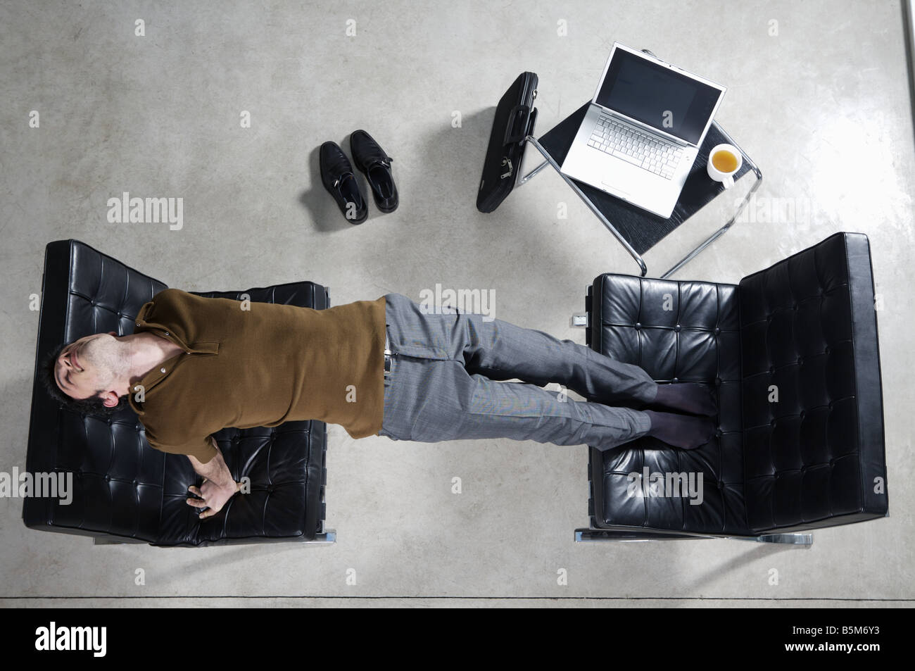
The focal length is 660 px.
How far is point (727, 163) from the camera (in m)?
2.285
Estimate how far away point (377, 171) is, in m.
2.805
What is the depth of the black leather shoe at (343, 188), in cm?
279.5
